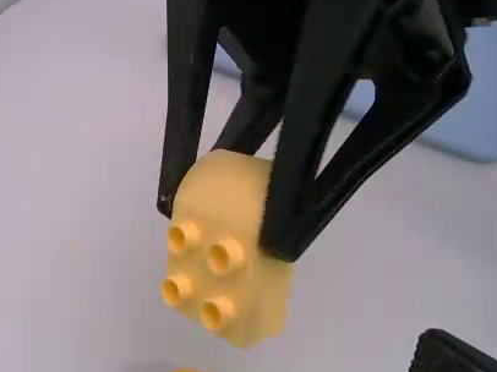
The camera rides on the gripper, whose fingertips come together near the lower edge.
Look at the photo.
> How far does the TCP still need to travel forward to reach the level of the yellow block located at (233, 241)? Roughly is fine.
Close to 3 centimetres.
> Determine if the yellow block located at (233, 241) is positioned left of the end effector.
no
